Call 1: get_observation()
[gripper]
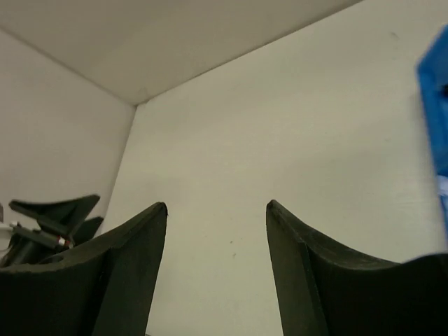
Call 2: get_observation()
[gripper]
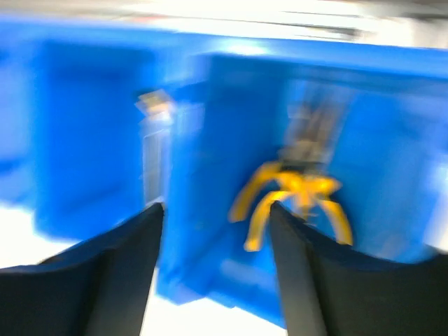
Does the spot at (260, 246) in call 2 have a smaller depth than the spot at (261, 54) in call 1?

yes

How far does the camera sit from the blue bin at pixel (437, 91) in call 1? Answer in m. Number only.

0.378

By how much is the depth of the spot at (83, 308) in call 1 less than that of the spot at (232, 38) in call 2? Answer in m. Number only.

0.091

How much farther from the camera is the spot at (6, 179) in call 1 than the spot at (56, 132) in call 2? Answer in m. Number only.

0.455

